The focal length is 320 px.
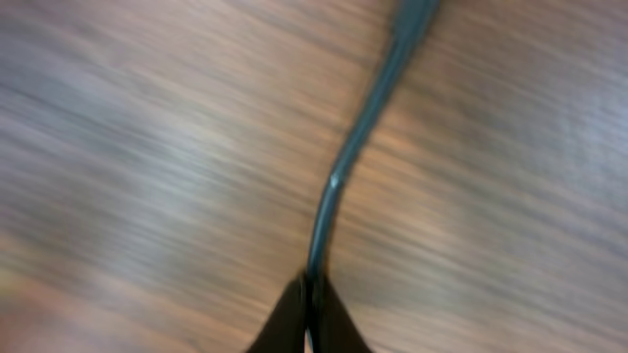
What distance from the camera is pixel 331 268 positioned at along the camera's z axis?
0.092 meters

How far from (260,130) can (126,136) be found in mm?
34

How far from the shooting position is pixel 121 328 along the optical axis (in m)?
0.128

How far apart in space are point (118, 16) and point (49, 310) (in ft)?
0.417

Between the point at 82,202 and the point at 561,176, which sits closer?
the point at 561,176

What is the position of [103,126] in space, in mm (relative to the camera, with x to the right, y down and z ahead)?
(-50, -12, 76)

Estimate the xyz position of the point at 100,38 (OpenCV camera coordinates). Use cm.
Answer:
(-4.3, -2.8, 6.5)

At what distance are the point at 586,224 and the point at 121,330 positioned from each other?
160 mm

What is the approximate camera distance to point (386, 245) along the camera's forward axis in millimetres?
84

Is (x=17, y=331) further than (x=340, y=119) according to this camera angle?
Yes

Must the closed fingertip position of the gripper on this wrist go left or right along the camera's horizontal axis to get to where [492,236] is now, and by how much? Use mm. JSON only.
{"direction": "right", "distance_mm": 45}

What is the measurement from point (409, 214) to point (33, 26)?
9.2 centimetres

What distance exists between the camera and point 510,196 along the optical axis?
7.1cm

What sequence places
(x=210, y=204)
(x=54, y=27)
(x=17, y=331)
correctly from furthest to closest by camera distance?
1. (x=17, y=331)
2. (x=210, y=204)
3. (x=54, y=27)

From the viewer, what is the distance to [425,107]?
0.063 meters

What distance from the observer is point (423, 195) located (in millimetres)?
74

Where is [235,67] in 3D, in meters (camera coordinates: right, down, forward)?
(-0.015, -0.022, 0.064)

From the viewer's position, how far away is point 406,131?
6.6cm

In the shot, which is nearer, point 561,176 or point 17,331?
point 561,176

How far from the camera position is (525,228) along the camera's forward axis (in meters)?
0.076

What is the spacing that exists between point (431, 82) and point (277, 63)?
3.0cm

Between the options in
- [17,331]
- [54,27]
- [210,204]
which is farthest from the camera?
[17,331]

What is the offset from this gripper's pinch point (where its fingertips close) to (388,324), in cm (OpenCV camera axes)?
(2.5, 1.3, 0.8)

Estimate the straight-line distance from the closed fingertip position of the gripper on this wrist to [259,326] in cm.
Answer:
3.2

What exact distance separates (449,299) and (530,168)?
4.6 cm

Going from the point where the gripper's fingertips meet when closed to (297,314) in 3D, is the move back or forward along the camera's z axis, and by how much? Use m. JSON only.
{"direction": "back", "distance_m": 0.026}

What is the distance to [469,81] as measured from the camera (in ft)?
0.195
